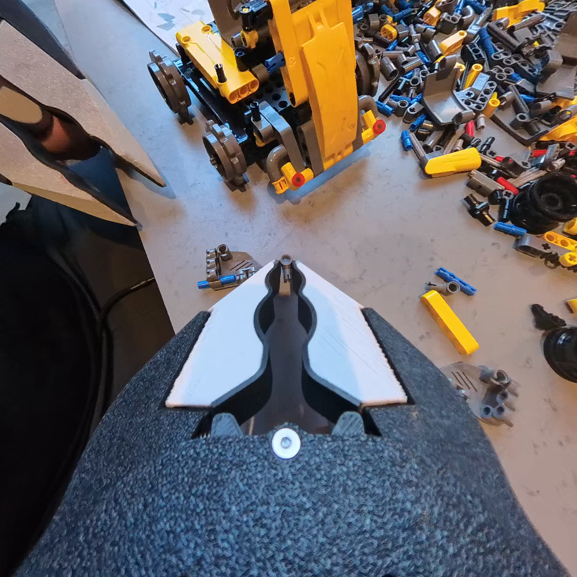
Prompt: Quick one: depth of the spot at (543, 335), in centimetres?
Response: 14.1 cm.

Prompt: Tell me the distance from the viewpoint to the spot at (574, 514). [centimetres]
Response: 11.8 cm.

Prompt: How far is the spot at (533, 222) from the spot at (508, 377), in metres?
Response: 0.098 m.

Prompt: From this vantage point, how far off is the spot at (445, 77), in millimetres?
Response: 172 mm.

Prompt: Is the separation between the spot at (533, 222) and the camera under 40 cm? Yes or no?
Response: Yes.

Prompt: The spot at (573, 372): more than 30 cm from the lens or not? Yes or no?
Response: No.

